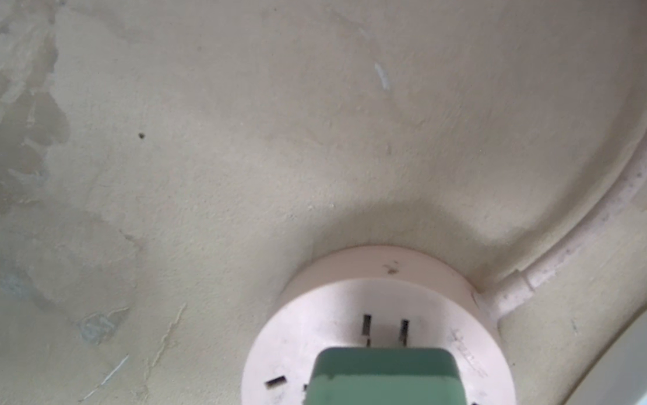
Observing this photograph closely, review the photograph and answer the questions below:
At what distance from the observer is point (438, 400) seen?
8.6cm

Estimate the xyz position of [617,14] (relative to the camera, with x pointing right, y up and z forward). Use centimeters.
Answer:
(9.4, 5.6, 11.7)

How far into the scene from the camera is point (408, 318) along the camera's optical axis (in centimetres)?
12.6

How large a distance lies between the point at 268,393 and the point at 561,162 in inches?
5.19

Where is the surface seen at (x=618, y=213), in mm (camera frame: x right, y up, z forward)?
(108, -4, 129)

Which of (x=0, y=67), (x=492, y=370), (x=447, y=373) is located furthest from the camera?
(x=0, y=67)

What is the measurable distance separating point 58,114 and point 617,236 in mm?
215

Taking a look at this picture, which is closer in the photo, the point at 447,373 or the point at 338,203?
the point at 447,373

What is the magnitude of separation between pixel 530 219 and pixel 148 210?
0.149 m

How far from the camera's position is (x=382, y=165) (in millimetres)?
145

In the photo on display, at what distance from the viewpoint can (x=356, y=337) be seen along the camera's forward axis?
132 mm

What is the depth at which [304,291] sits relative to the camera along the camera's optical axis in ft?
0.444

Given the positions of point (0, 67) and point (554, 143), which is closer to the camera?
point (554, 143)

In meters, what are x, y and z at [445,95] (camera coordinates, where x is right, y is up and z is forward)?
(0.043, 0.035, 0.135)

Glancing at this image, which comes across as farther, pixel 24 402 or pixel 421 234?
pixel 24 402

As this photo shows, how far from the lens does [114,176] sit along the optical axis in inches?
6.69

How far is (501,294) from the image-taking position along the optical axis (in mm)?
145

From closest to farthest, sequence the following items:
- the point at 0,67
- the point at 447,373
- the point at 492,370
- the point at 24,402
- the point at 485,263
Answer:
the point at 447,373, the point at 492,370, the point at 485,263, the point at 0,67, the point at 24,402

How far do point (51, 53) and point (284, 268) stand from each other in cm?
11.0

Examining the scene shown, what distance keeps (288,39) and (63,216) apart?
115 mm

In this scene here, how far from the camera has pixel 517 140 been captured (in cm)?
13.2

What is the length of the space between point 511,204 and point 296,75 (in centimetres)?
8.9

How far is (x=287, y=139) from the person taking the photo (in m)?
0.151
